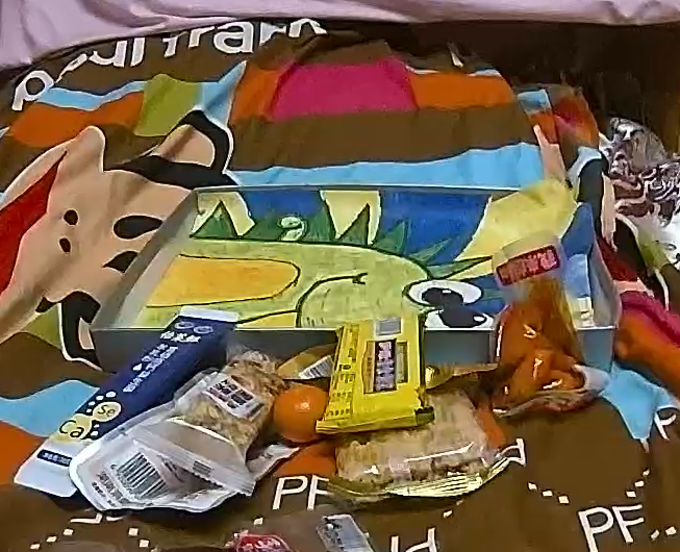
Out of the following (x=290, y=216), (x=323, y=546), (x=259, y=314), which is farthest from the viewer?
(x=290, y=216)

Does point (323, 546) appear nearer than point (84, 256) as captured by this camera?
Yes

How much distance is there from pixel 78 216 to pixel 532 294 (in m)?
0.416

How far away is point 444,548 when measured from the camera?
1.031 feet

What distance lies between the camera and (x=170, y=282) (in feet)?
2.061

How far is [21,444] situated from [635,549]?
328mm

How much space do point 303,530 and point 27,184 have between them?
0.494m

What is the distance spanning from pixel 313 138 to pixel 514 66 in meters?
0.351

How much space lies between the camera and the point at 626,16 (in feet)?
2.619

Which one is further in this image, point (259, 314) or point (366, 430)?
point (259, 314)

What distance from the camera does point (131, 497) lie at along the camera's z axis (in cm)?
36.9

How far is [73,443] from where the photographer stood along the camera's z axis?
388mm

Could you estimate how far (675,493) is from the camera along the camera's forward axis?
32.0cm

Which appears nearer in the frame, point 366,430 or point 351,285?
point 366,430

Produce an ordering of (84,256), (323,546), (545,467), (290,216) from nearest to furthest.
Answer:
1. (323,546)
2. (545,467)
3. (84,256)
4. (290,216)

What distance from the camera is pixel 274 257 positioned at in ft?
2.155

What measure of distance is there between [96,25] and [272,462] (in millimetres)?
746

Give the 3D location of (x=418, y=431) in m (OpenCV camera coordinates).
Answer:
(0.039, 0.077, 0.381)

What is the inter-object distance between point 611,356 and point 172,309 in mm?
323

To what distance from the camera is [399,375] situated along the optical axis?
40.6cm

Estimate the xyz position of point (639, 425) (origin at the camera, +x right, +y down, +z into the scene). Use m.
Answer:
(0.161, 0.077, 0.392)

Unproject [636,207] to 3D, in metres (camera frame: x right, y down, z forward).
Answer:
(0.264, -0.068, 0.669)

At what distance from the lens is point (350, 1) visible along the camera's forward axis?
0.870 meters
